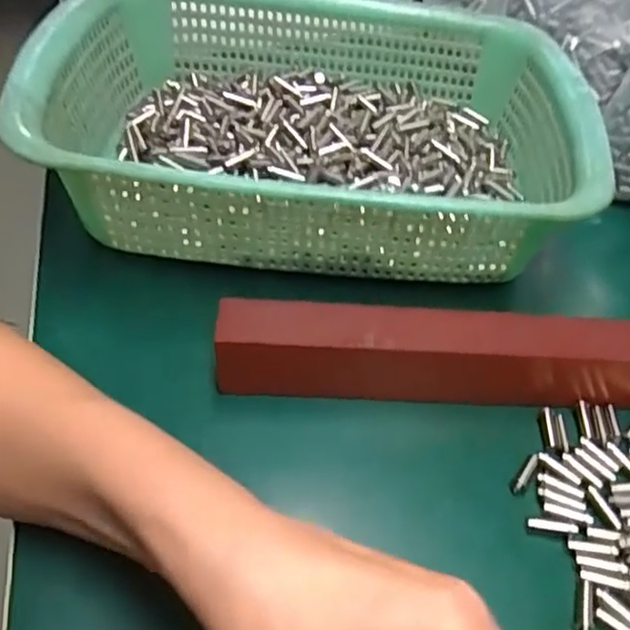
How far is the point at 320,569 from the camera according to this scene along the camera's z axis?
0.580 feet

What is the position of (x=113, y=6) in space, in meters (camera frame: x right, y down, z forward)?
(-0.119, -0.186, 0.427)

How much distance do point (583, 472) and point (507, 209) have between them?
0.407ft

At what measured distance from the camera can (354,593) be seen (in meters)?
0.172

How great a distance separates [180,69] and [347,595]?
1.284 feet

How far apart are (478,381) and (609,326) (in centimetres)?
6.7

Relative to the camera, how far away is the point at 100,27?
0.410m

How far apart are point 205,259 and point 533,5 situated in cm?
29.5

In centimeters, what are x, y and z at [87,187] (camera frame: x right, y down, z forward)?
(-10.1, -5.7, 31.6)

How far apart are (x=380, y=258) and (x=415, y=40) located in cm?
19.6

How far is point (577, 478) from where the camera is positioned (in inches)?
10.85

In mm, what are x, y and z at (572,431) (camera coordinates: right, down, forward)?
(123, 56, 293)

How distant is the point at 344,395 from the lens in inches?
12.12

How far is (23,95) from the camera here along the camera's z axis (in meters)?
0.323

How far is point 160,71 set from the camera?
1.505ft

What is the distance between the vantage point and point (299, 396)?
0.308 m

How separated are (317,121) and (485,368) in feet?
0.672

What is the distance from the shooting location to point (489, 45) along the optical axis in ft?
1.464
